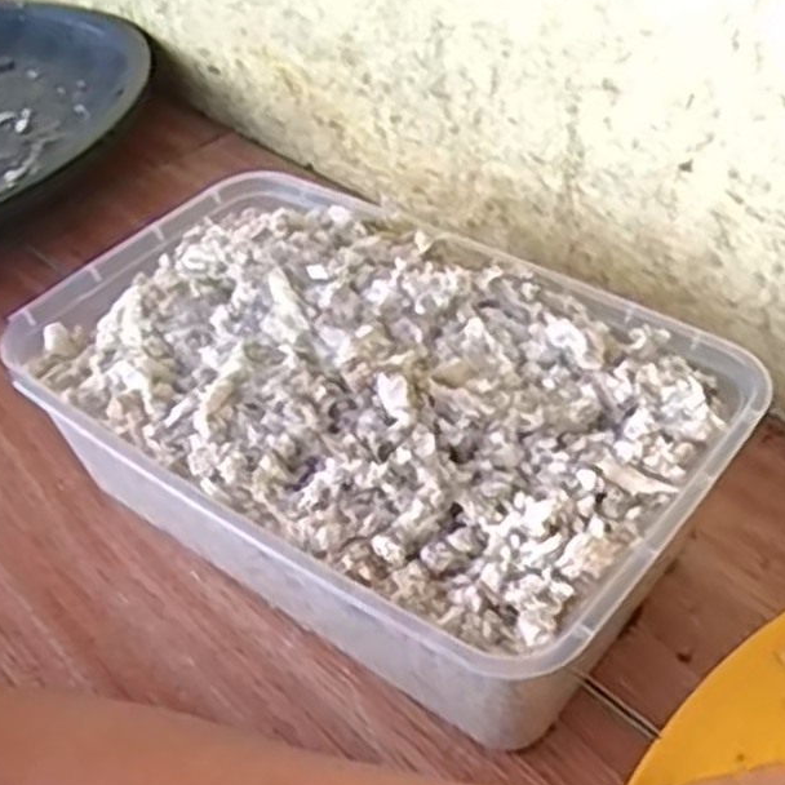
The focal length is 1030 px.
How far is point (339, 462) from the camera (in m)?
0.342
